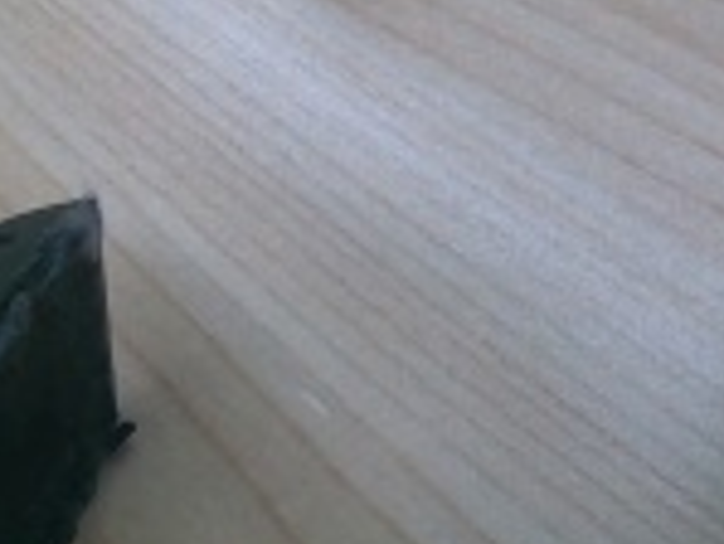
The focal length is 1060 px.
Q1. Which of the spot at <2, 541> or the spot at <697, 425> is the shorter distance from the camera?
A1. spot at <2, 541>

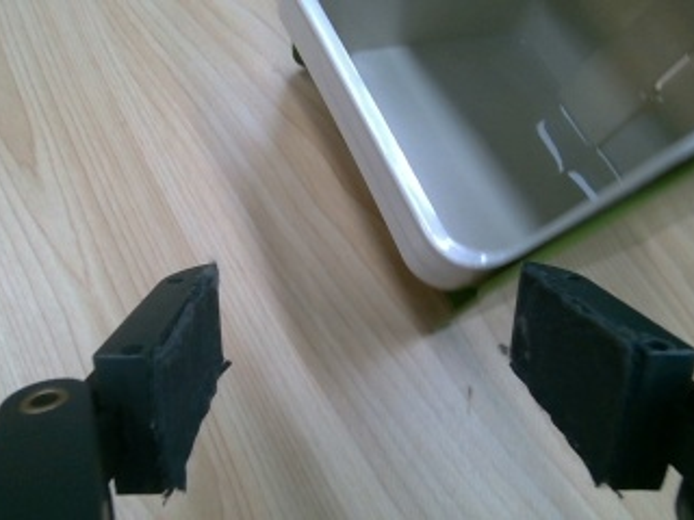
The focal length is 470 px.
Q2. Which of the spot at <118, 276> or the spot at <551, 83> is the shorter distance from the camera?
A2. spot at <118, 276>

